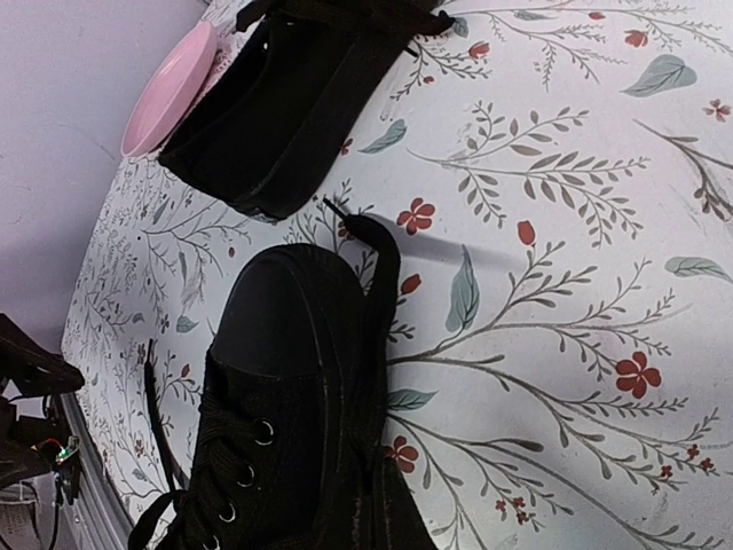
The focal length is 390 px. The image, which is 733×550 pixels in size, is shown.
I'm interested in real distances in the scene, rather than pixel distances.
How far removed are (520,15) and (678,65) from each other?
0.084 meters

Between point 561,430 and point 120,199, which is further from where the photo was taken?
point 120,199

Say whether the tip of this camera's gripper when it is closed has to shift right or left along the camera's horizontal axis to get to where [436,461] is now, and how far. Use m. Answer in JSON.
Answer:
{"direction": "right", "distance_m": 0.023}

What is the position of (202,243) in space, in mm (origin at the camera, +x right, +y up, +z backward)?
(-119, 21, -262)

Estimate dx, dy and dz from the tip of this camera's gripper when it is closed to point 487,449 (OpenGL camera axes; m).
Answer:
(0.038, -0.007, -0.024)

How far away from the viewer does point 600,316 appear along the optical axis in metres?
0.108

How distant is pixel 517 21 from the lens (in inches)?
6.22

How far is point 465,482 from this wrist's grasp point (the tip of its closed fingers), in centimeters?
4.4

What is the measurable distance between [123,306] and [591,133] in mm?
395

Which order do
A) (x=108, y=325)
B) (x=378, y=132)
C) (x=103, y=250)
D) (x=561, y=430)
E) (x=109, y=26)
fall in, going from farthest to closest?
1. (x=109, y=26)
2. (x=103, y=250)
3. (x=108, y=325)
4. (x=378, y=132)
5. (x=561, y=430)

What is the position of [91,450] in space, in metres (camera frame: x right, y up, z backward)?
(-0.298, -0.192, -0.317)

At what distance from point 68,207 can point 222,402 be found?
61.9 cm

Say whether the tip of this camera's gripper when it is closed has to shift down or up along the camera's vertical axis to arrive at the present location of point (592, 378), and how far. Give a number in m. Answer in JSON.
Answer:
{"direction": "up", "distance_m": 0.020}

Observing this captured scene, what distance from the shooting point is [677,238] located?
9.8cm

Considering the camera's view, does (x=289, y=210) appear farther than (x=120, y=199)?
No

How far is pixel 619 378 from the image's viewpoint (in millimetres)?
100

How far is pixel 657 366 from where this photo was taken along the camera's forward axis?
0.306 feet

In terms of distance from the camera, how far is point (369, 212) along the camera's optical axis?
0.581ft

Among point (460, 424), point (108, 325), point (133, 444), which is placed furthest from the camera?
point (108, 325)

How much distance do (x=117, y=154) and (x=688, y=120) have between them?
74.0 cm

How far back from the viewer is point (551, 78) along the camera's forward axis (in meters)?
0.140

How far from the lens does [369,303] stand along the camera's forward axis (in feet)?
0.467

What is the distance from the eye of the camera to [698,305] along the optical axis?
0.294 feet

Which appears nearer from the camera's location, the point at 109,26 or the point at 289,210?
the point at 289,210

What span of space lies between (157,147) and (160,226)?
15.3cm

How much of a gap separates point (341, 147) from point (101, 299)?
1.199 feet

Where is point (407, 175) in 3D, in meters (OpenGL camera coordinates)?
(0.017, 0.043, -0.170)
